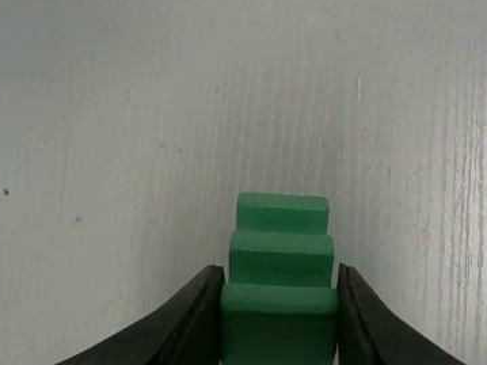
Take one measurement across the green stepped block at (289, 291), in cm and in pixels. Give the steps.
True size ≈ 2.8 cm
Opposite edges: (223, 291), (335, 291)
Apparent size = 335 - 223 = 112 px
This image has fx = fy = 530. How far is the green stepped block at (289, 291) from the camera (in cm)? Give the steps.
Depth = focal length · true size / apparent size = 530 · 2.8 / 112 = 13.2 cm
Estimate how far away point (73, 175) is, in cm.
21.1
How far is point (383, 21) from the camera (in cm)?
19.4
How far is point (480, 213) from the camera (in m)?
0.18
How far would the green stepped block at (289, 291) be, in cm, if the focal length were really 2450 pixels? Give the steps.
Depth = focal length · true size / apparent size = 2450 · 2.8 / 112 = 61.2 cm
